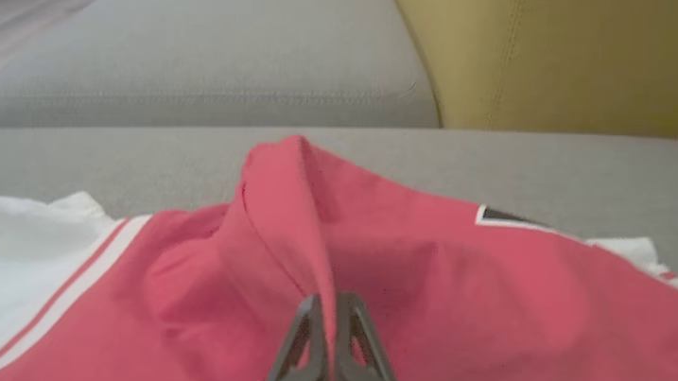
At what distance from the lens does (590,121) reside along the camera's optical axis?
48.2 cm

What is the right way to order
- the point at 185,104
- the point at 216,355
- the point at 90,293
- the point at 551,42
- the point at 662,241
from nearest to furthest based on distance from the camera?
the point at 216,355 < the point at 90,293 < the point at 662,241 < the point at 551,42 < the point at 185,104

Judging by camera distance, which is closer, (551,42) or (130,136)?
(130,136)

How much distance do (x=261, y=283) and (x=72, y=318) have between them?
77 millimetres

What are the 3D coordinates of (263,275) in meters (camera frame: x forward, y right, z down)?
(0.157, -0.026, 0.029)

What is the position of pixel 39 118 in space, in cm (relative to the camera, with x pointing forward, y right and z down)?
(52.7, -33.5, -8.0)

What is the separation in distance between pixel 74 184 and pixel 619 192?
32.9 centimetres

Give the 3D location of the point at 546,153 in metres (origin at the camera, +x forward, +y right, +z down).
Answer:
(0.342, 0.146, -0.025)

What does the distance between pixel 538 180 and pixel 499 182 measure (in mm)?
26

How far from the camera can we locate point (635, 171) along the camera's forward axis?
32.1 centimetres

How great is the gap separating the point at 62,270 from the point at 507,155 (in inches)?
10.92

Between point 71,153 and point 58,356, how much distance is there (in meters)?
0.203

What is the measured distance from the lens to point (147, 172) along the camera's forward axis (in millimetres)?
292

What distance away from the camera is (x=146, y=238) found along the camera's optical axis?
0.670 feet

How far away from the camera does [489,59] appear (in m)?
0.490

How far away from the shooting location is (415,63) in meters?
0.625

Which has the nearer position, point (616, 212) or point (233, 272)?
point (233, 272)

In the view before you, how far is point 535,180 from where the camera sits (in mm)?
299

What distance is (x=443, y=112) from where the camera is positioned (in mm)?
597

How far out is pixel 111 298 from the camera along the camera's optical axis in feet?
0.573

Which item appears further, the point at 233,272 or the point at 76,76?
the point at 76,76

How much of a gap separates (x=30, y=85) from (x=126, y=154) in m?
0.318

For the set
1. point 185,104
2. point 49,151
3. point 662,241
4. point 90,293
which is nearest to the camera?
point 90,293
